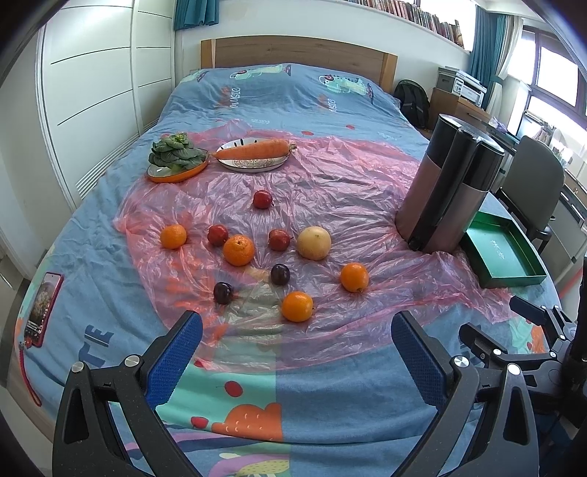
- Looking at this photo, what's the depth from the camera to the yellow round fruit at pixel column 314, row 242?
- Its depth is about 12.7 in.
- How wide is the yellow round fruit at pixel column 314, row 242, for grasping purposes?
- Best guess: 2.0 in.
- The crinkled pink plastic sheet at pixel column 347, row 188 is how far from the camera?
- The crinkled pink plastic sheet sits about 17.8 in away.
